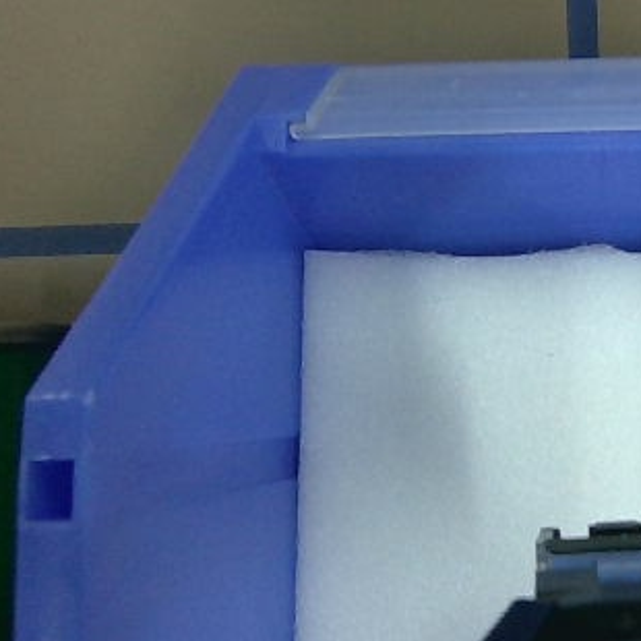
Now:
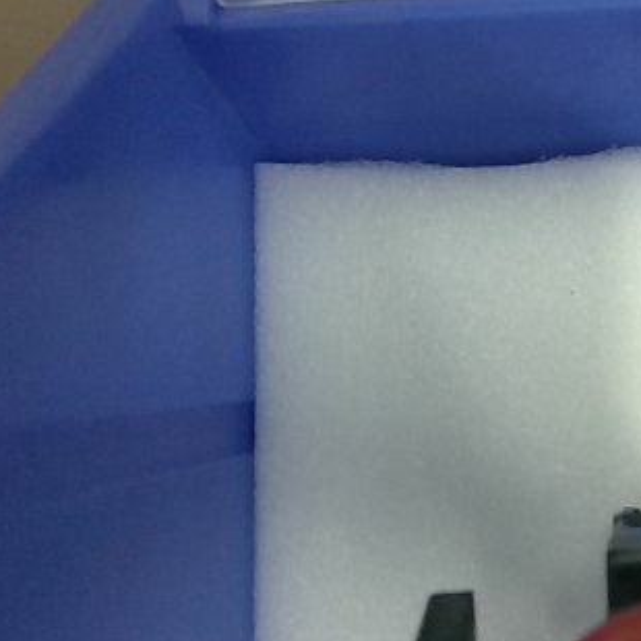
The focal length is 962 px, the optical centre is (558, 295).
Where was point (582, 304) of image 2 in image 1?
[558, 365]
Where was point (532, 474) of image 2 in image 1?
[517, 496]
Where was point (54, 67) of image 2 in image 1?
[181, 188]
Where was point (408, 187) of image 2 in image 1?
[424, 271]
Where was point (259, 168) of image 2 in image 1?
[308, 254]
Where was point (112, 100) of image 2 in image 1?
[221, 212]
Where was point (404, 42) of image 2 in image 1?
[429, 167]
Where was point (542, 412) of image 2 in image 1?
[526, 448]
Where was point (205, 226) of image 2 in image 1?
[272, 301]
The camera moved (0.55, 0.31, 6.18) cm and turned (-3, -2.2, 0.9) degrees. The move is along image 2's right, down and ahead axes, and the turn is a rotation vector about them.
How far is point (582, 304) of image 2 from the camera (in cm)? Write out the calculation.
Match in image 1: (558, 365)
Lens distortion: small
With the camera's turn undone = (558, 365) rotated by (3, 2.2, -0.9) degrees = (596, 314)
Parallax in x = 596 - 582 = 14 px
Pixels from centre = 596 - 558 = 38 px
Depth = (focal length * move right - pixels from centre * move ahead) / parallax = (962 * 0.55 - 38 * 6.18) / 14 = (529.1 - 234.84) / 14 = 294.26 / 14 = 21.0 cm
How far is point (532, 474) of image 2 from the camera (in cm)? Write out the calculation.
Match in image 1: (517, 496)
Lens distortion: small
With the camera's turn undone = (517, 496) rotated by (3, 2.2, -0.9) degrees = (557, 444)
Parallax in y = 444 - 474 = -30 px
Pixels from centre = 444 - 295 = 149 px
Depth = (focal length * move down - pixels from centre * move ahead) / parallax = (962 * 0.31 - 149 * 6.18) / (-30) = (298.22 - 920.82) / (-30) = -622.6 / (-30) = 20.8 cm
